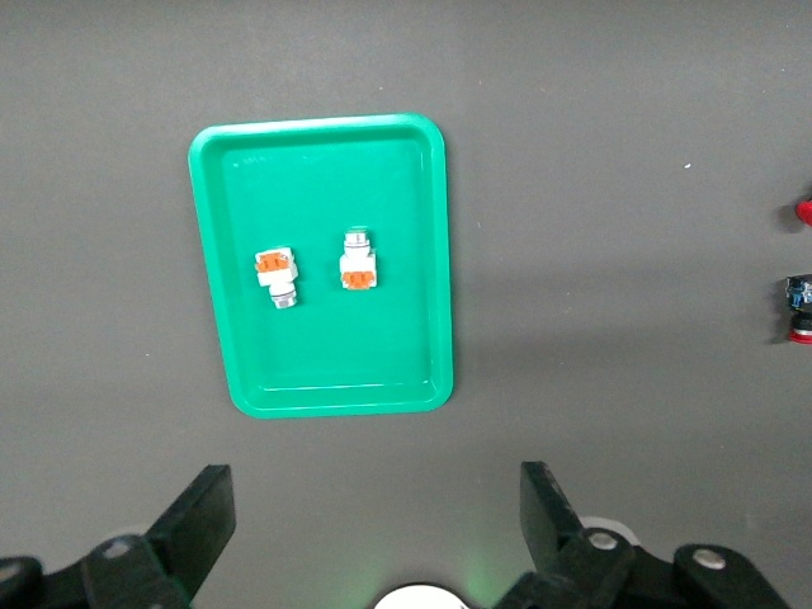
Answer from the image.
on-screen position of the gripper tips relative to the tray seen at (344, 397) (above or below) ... Below
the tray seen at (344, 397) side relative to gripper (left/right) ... Left
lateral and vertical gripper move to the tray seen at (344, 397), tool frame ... 7.0 cm left; 8.2 cm down
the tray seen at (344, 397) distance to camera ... 59.5 cm
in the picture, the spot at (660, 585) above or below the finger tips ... Below
